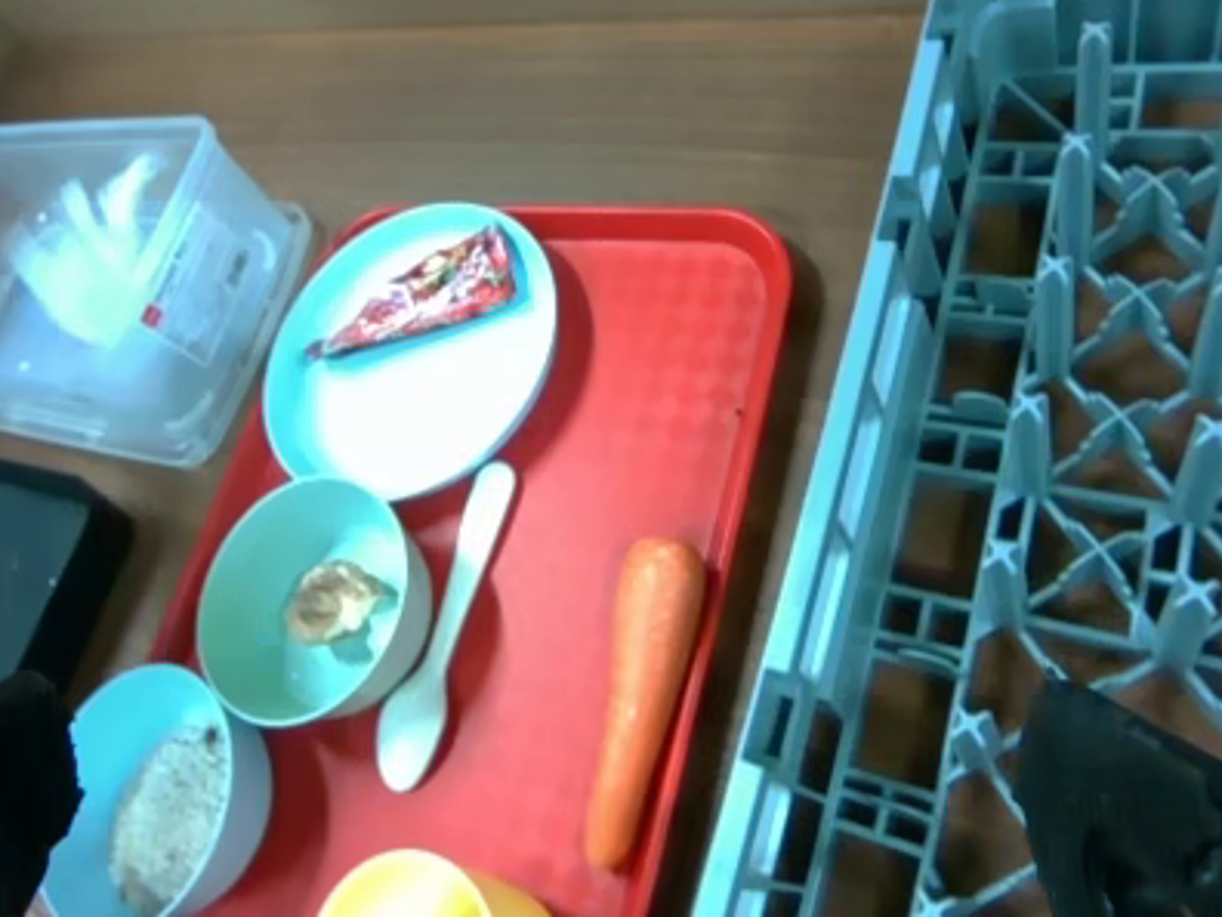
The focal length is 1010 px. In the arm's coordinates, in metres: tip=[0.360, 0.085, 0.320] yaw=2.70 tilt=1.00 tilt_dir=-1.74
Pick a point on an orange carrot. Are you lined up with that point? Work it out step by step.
Orange carrot: at (658, 603)
Going straight down, the gripper lands at: (894, 877)
Error right in the image ≈ -0.075 m
Error up in the image ≈ 0.100 m
Image right, in the arm's axes = (cos(yaw), sin(yaw)) = (cos(2.70), sin(2.70)) = (-0.904, 0.427)
Image up, in the arm's axes = (-sin(yaw), cos(yaw)) = (-0.427, -0.904)
Move = error right · image right + error up · image up = -0.075 · (-0.904, 0.427) + 0.100 · (-0.427, -0.904) = (0.025, -0.122) m
Target = tip + move = (0.360, 0.085) + (0.025, -0.122) = (0.385, -0.037) m
Length of the move = √(0.025² + (-0.122)²) = 0.125 m
Lined up (within 0.02 m)? 0.125 ≥ 0.02, so no
